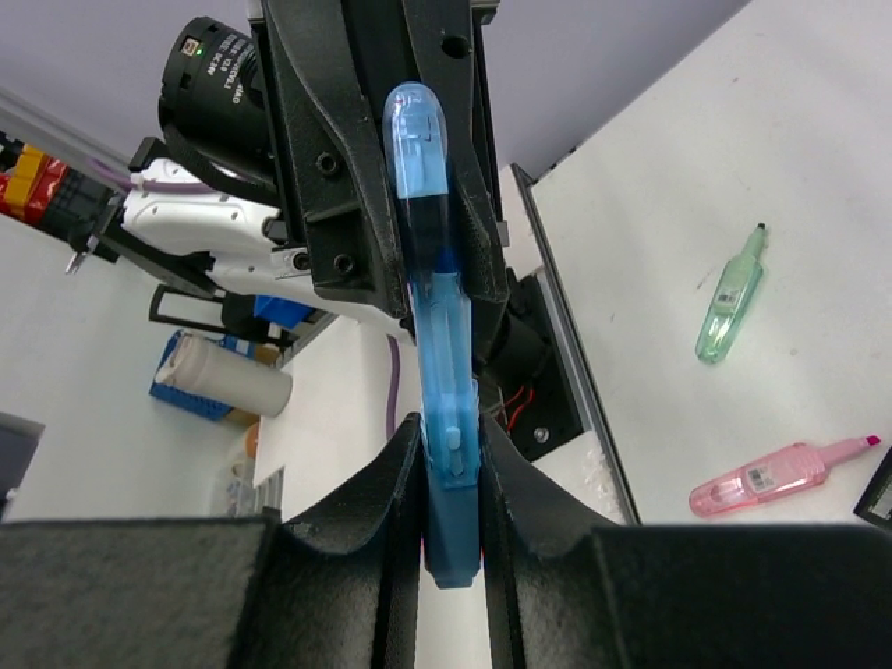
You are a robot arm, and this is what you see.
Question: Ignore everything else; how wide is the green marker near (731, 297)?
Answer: 2.7 cm

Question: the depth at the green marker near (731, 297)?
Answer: 41.1 cm

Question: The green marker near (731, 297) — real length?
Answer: 11.6 cm

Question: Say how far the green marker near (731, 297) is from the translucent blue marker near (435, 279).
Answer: 36.6 cm

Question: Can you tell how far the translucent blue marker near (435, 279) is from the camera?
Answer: 11.2 cm

